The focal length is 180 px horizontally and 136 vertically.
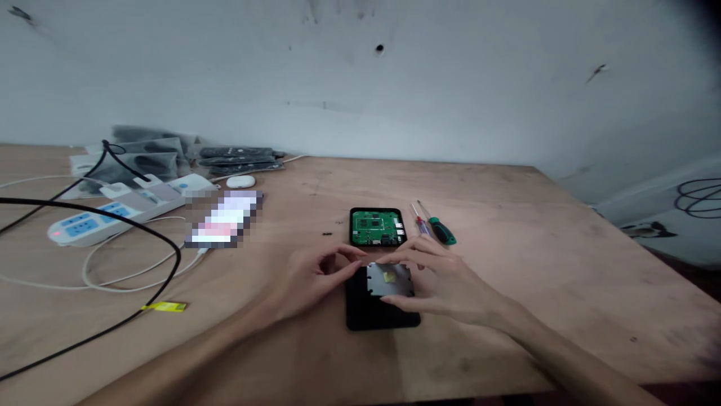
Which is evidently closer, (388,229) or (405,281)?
(405,281)

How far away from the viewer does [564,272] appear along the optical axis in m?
0.329

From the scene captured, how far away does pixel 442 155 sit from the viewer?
55.6 cm

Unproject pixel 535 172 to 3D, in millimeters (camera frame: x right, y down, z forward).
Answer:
(608, -143, 611)

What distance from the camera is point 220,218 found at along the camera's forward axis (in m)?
0.355

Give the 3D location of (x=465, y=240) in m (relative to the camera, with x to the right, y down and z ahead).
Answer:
(0.219, 0.100, 0.368)

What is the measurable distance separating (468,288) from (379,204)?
265mm

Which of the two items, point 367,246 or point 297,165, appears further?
point 297,165

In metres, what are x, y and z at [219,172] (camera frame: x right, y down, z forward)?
(-0.347, -0.105, 0.438)

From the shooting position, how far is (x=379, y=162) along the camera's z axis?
1.818 feet

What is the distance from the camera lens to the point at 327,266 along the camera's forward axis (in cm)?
28.2

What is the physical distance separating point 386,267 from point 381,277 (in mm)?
19

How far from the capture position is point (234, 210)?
36.8cm

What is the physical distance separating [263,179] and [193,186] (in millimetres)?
140

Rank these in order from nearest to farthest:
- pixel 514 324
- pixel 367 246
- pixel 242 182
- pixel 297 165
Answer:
1. pixel 514 324
2. pixel 367 246
3. pixel 242 182
4. pixel 297 165

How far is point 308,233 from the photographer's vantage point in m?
0.353

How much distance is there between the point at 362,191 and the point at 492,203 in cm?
33.7

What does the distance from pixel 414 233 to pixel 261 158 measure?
0.448 m

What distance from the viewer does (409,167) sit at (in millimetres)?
538

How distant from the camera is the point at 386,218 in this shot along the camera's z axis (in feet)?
1.247

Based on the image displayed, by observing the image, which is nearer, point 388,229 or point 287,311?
point 287,311

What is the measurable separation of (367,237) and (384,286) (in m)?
0.126

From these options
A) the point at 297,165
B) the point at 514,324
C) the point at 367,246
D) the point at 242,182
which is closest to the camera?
the point at 514,324
